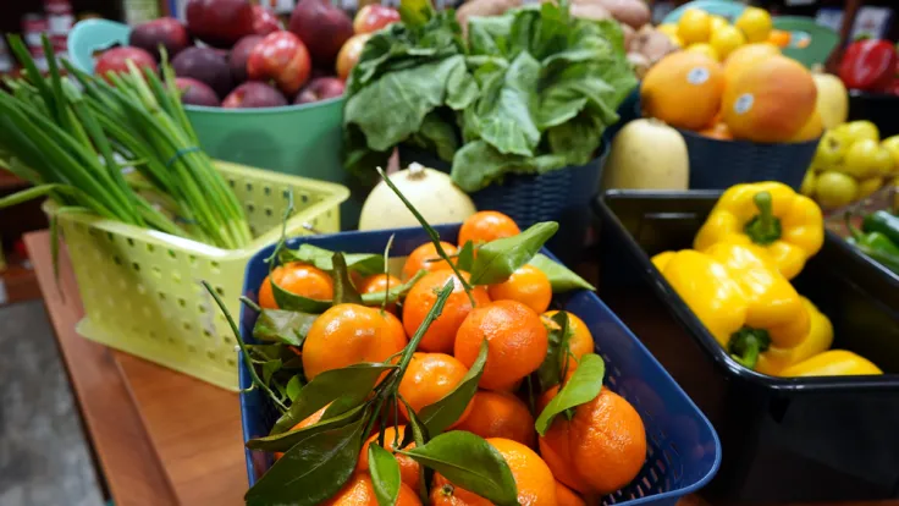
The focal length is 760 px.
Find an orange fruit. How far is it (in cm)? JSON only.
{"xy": [596, 445], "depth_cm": 41.9}
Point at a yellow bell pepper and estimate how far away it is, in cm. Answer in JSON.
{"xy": [738, 298], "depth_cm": 58.0}
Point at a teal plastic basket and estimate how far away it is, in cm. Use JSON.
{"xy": [249, 127], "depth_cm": 75.3}
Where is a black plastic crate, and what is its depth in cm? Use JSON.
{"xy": [750, 401], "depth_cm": 49.1}
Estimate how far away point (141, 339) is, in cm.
68.2
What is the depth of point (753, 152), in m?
0.823
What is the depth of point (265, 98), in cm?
77.1
